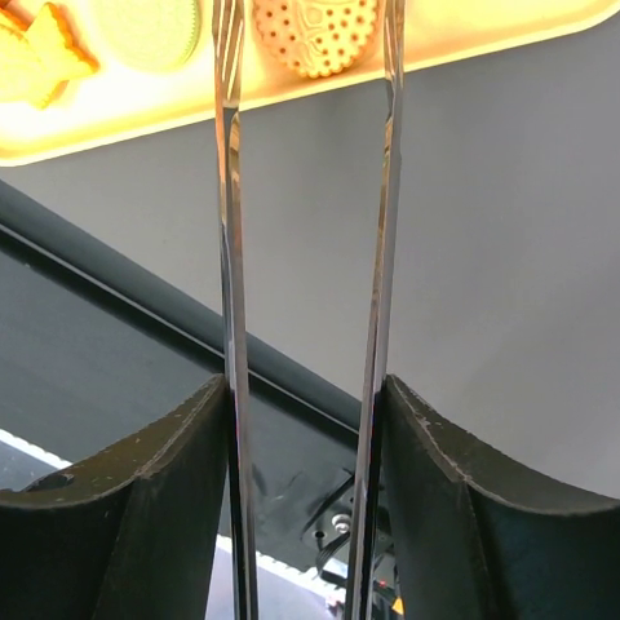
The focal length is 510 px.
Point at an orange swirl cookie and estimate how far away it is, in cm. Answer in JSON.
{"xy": [315, 38], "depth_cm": 19.6}
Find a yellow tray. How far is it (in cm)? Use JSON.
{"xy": [120, 103], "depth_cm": 22.2}
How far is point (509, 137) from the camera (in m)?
0.222
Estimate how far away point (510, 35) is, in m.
0.198
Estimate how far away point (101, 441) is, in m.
0.317
